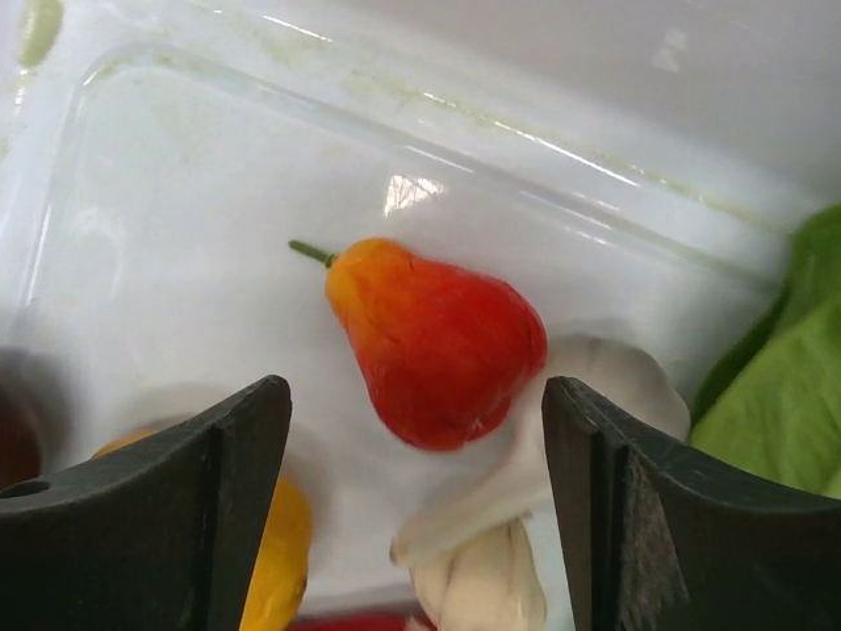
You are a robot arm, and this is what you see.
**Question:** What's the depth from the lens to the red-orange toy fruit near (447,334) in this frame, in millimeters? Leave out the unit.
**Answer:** 174

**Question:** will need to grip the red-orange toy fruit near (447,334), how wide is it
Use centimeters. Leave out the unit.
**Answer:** 5.3

